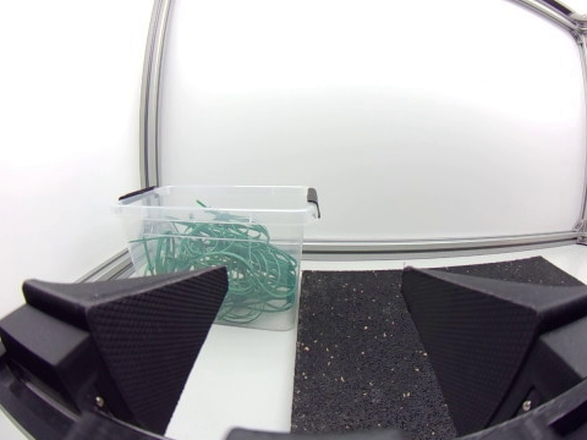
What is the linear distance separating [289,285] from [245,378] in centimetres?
12.7

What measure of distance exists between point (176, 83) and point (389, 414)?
0.731m

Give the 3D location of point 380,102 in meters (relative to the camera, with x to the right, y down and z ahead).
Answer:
(0.193, -0.262, 0.556)

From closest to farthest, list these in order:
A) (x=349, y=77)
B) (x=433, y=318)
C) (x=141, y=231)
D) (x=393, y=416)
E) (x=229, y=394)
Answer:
(x=433, y=318), (x=393, y=416), (x=229, y=394), (x=141, y=231), (x=349, y=77)

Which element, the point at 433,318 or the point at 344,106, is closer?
the point at 433,318

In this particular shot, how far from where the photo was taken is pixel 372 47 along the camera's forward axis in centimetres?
52.0

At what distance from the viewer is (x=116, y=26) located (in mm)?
369

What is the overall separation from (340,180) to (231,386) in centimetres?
47.7

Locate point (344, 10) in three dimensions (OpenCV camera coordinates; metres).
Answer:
(0.109, -0.482, 0.498)

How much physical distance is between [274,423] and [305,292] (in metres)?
0.246

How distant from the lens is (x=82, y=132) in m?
0.367

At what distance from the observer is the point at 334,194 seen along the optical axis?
61.9 cm

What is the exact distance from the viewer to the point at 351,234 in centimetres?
64.0

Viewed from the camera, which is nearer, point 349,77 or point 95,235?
point 95,235

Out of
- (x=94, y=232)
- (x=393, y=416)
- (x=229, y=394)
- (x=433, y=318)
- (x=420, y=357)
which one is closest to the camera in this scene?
(x=433, y=318)

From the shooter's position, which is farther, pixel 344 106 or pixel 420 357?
pixel 344 106

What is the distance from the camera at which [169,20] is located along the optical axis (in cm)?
51.8

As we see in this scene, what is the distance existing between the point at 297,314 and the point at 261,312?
60 mm

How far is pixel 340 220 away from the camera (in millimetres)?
634

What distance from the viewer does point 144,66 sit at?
0.510m

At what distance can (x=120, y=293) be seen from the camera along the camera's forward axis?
0.172 feet

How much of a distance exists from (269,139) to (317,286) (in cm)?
33.4

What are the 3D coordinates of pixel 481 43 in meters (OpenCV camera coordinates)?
(0.479, -0.451, 0.483)
